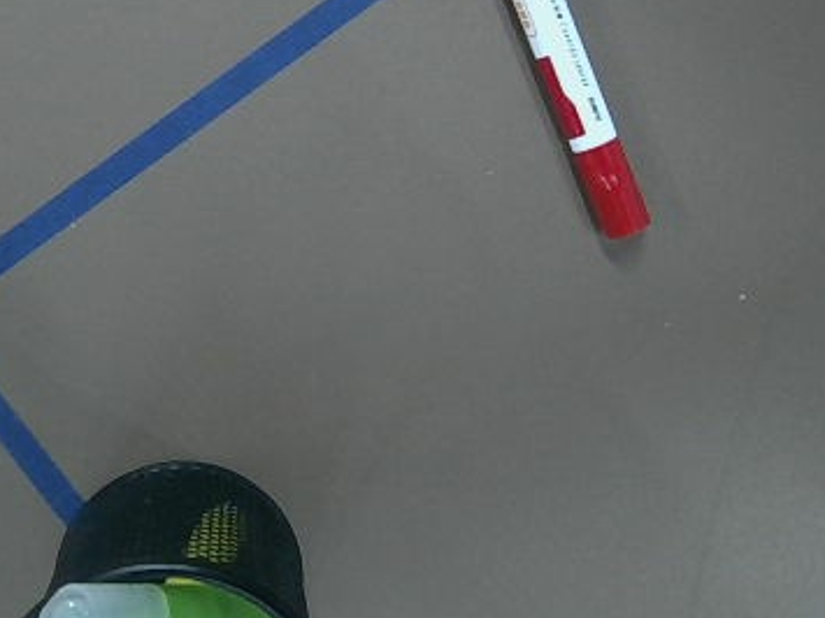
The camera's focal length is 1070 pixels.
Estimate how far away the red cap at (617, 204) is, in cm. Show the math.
Real size ≈ 3.0 cm
Endpoints: (596, 150), (630, 236)
Size in pixels = √((630 − 596)² + (236 − 150)²) = 92 px
Depth = focal length × real size ÷ size in pixels = 1070 × 3.0 ÷ 92 = 34.9 cm
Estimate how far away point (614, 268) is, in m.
0.36
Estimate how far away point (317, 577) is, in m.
0.36
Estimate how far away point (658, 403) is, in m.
0.36
